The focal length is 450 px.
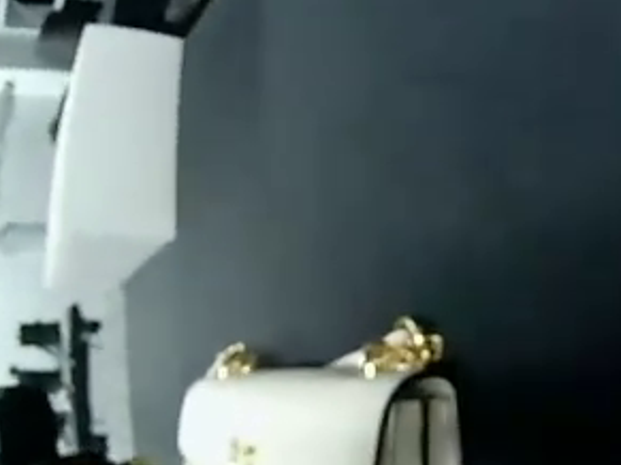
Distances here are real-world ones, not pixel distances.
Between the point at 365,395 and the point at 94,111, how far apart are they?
0.50 meters

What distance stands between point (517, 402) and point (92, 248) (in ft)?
1.73

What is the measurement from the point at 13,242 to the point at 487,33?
2207mm

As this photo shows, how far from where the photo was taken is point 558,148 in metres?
0.16

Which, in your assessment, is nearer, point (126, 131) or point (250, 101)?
point (250, 101)

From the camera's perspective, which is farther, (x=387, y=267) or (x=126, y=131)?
(x=126, y=131)

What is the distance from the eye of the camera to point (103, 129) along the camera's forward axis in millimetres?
512

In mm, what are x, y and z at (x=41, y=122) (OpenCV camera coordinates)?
(-1989, -954, 2972)

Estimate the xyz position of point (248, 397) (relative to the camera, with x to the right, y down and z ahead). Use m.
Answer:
(-0.033, 0.087, 0.228)

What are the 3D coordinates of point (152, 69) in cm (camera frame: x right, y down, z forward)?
(-20.7, -23.3, 56.9)

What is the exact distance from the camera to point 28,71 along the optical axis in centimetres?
281.7

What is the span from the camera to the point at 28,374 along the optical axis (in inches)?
65.98

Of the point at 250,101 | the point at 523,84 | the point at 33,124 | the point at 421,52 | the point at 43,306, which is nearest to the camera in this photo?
the point at 523,84

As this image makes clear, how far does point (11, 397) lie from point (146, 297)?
0.32m

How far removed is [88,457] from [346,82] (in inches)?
14.47

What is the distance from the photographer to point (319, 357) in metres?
0.27

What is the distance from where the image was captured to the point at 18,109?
2891 mm

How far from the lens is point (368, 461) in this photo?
0.15 m

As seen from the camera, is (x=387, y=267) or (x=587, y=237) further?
(x=387, y=267)

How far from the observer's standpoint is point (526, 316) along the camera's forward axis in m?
0.17

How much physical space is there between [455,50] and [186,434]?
0.29 metres

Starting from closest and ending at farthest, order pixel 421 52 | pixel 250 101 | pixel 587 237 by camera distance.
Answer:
pixel 587 237 → pixel 421 52 → pixel 250 101

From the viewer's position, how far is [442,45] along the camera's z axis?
220mm
